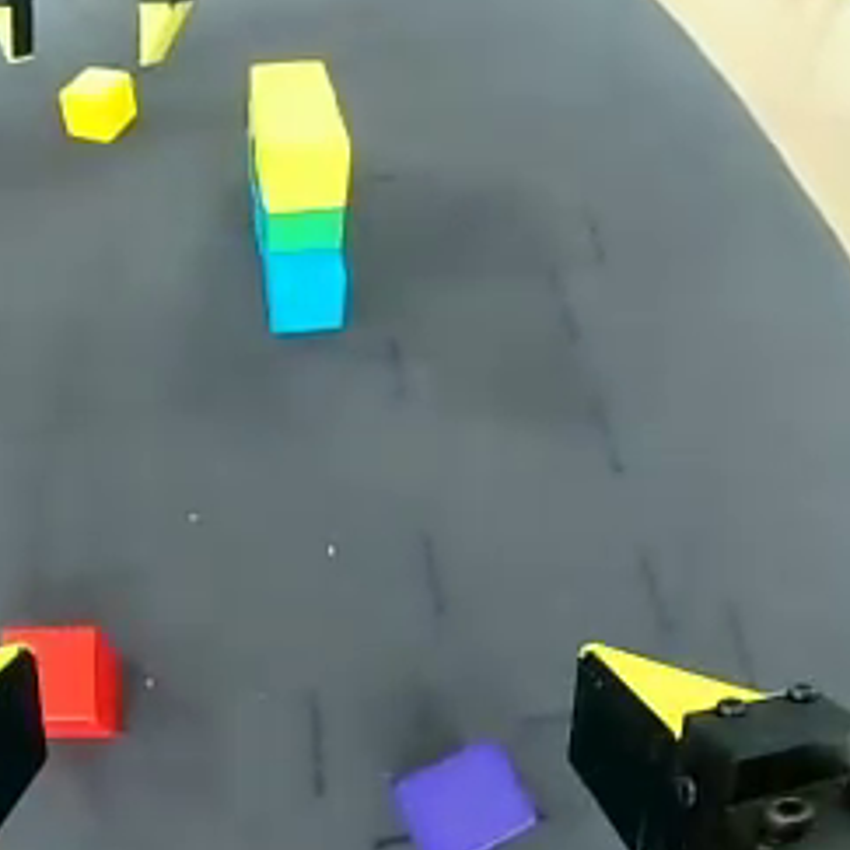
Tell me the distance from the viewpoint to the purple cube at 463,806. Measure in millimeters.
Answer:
roughly 180 mm
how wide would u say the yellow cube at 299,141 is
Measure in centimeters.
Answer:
roughly 3.3 cm
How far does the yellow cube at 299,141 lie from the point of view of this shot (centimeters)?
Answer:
roughly 24.8 cm
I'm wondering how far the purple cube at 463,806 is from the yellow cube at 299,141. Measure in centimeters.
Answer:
roughly 21.9 cm
